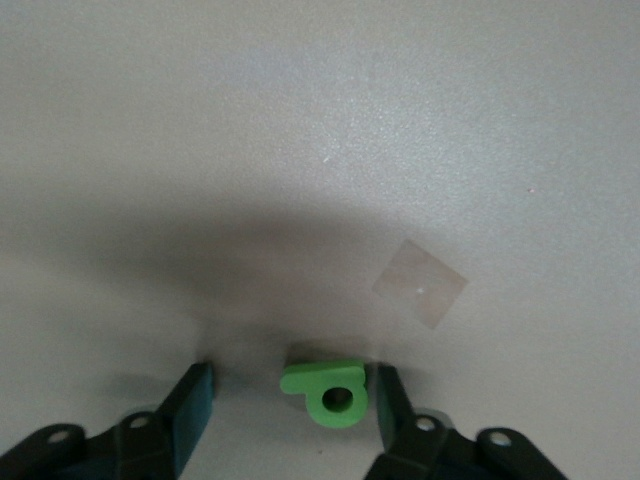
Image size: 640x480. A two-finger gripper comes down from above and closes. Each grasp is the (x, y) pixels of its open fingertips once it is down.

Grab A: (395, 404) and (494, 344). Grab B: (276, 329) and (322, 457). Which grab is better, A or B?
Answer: B

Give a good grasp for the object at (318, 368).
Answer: [[318, 334], [332, 443]]

